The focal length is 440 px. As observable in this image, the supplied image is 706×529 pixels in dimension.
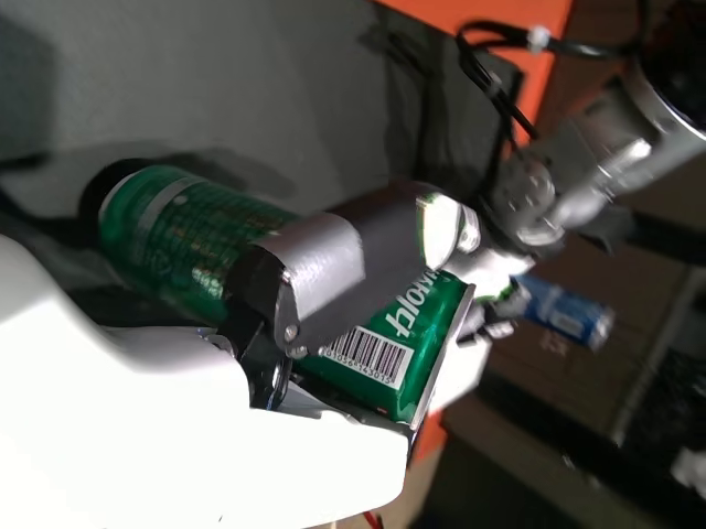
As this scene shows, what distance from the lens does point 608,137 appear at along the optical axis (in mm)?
240

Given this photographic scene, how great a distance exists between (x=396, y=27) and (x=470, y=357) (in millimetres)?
476

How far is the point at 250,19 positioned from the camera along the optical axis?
0.204 meters

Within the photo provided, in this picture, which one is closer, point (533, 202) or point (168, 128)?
point (168, 128)

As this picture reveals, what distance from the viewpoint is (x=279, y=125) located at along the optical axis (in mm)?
239

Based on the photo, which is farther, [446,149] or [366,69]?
[446,149]

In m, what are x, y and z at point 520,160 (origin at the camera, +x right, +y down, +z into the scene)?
(0.109, -0.071, 0.288)

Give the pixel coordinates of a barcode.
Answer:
[370,353]

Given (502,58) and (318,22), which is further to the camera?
(502,58)

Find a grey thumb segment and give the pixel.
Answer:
(332, 259)

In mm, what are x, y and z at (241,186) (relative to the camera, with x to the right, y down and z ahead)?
(-63, -44, 237)

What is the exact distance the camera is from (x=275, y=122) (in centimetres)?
23.6

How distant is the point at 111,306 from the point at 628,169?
0.940 feet

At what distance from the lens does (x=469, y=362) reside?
631mm

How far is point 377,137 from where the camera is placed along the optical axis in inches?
11.74

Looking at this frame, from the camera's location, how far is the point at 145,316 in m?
0.224

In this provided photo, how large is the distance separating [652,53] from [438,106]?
147mm

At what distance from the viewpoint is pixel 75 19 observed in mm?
158

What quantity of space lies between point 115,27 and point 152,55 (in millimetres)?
16
